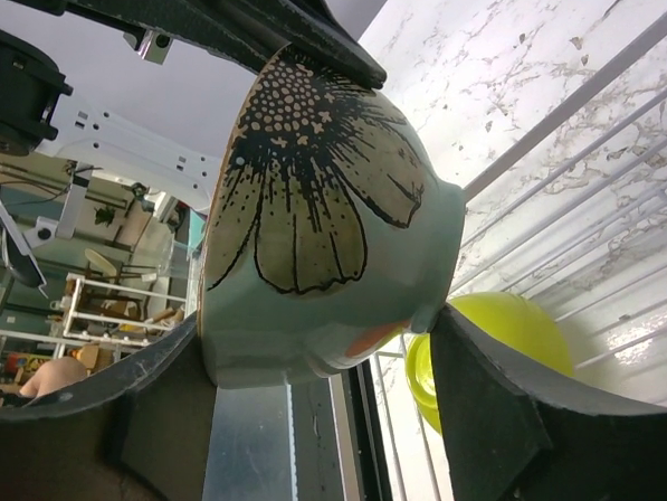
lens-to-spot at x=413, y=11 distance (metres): 0.57
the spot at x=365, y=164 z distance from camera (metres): 0.11
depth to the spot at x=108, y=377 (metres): 0.09
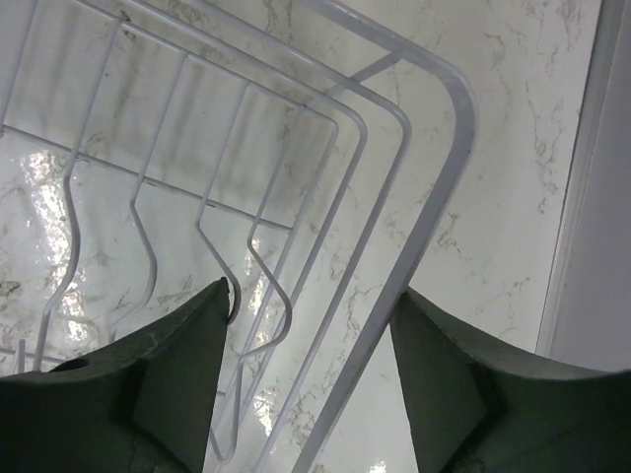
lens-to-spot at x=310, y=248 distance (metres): 0.24
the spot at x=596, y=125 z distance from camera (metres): 0.27
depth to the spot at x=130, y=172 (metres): 0.20
